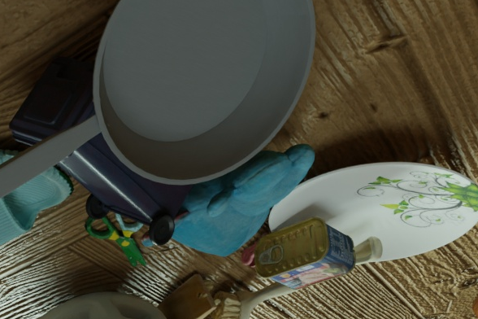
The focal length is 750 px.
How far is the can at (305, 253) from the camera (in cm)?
85.0
